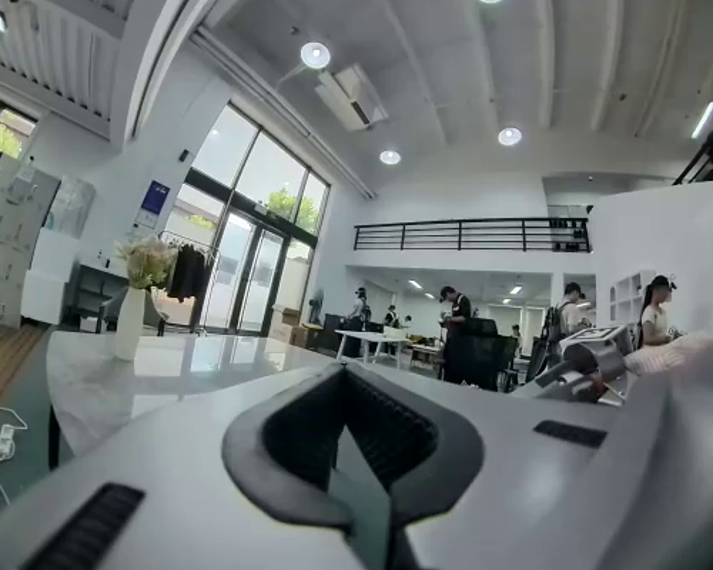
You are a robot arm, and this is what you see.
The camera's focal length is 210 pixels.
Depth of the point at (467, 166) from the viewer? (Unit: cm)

498.4 centimetres

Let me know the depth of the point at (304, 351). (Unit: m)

1.263 metres

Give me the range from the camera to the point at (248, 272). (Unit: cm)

400.6 centimetres

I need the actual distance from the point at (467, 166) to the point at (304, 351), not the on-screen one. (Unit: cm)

612.5 centimetres

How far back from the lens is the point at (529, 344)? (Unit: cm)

708.8 centimetres

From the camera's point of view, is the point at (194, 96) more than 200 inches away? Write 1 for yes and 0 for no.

0

